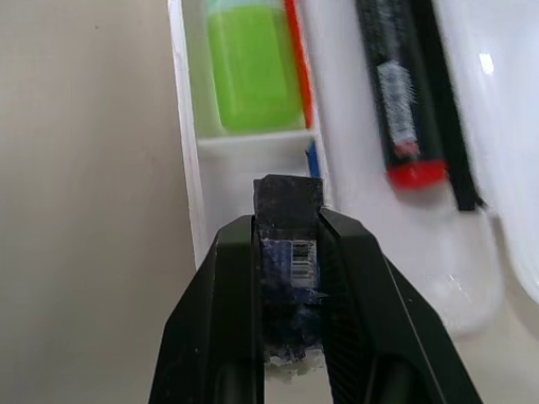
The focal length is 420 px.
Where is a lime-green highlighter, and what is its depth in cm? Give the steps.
Pixel: (250, 36)
Opposite edges: (209, 37), (288, 25)
Apparent size = sqrt((288 - 209)^2 + (37 - 25)^2) = 80 px
Physical size ≈ 2.5 cm
Distance = focal length * physical size / apparent size = 420 * 2.5 / 80 = 13.1 cm
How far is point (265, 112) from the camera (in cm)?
12.2
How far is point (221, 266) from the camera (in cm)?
7.0
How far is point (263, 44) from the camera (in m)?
0.12
